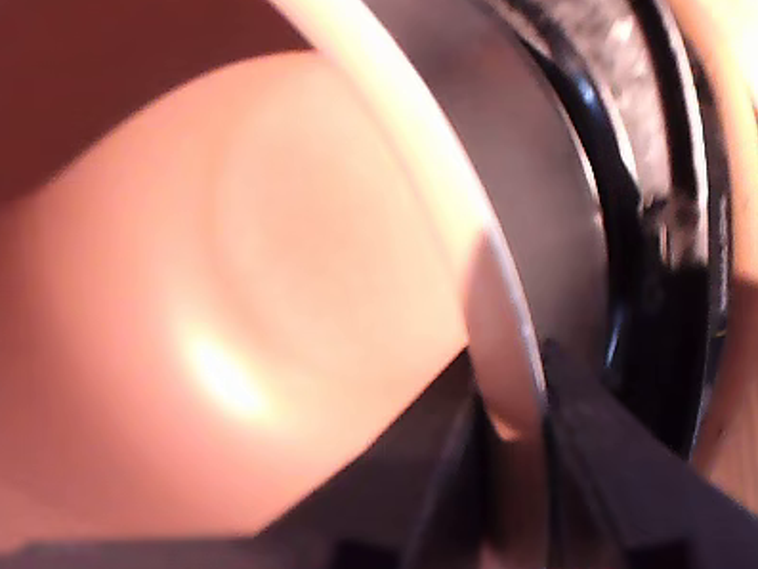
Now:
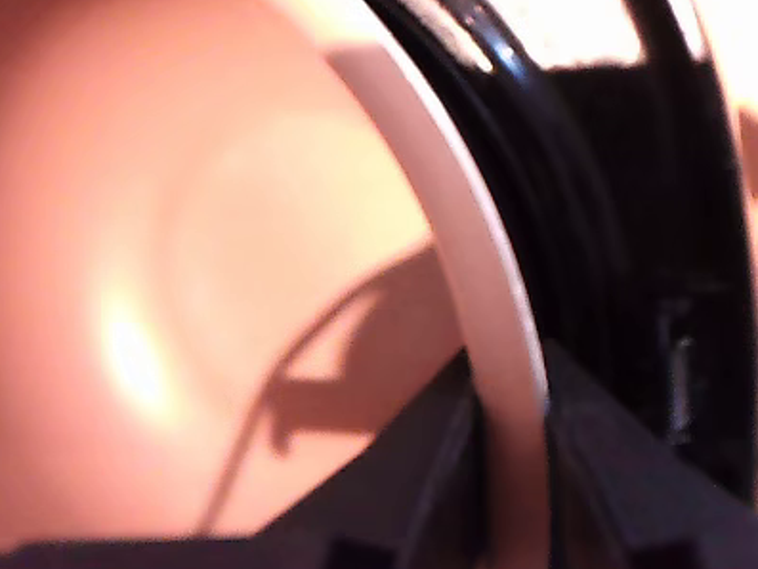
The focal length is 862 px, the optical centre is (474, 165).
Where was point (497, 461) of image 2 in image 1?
moved
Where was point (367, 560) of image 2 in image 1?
on the gripper
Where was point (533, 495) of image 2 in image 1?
moved
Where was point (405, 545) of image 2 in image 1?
on the gripper
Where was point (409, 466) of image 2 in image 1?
on the gripper
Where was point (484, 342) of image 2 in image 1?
moved
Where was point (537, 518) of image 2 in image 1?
moved
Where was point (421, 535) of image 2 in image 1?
on the gripper
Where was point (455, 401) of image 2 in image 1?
on the gripper
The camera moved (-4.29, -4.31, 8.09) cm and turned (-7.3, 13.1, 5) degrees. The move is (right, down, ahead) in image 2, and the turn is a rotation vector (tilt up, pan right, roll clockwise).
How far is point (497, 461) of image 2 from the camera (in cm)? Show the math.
Match in image 1: it moved, so can't triangulate
Depth by eye ≈ 11.1 cm
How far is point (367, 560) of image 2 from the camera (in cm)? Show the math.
Match in image 1: it moves with the camera, so can't triangulate
Depth by eye ≈ 6.9 cm
